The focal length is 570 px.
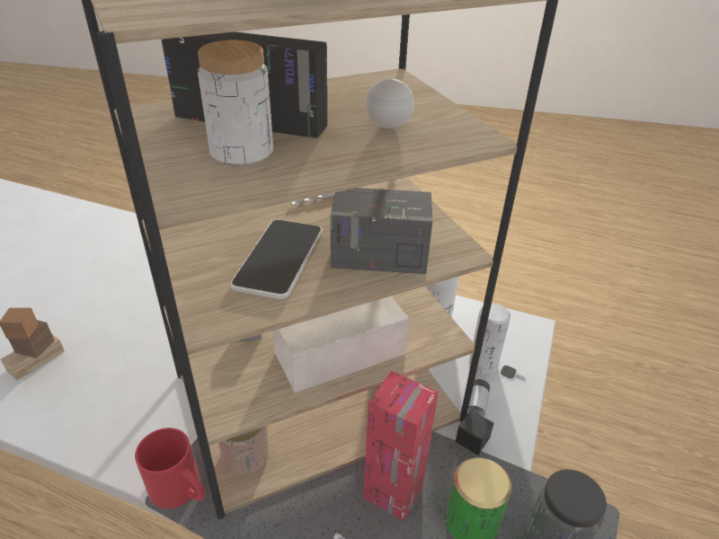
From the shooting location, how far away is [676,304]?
7.257ft

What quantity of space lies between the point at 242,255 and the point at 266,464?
1.121ft

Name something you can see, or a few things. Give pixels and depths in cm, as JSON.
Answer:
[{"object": "can", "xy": [477, 499], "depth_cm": 72.6}, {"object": "phone", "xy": [277, 260], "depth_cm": 72.9}, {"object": "battery", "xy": [479, 397], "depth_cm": 95.6}, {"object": "box", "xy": [398, 443], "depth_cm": 72.0}]

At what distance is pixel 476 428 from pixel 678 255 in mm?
1999

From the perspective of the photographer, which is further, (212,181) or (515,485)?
(515,485)

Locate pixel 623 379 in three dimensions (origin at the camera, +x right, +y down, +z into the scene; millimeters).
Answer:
(879, 367, 1900)

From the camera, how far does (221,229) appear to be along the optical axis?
795 mm

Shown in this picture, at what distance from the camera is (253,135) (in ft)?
1.895

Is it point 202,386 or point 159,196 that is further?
point 202,386

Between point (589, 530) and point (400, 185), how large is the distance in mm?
543

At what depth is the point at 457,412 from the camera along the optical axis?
3.150ft

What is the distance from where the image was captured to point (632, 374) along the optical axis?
1.919m

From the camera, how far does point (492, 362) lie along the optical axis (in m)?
1.015

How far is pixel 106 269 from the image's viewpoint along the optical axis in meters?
1.258

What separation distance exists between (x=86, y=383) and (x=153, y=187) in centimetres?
59.3

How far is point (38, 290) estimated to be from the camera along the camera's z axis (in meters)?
1.196

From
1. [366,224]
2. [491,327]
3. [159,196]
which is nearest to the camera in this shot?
[159,196]

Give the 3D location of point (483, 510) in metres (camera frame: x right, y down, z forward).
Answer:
(0.157, 0.307, 0.725)
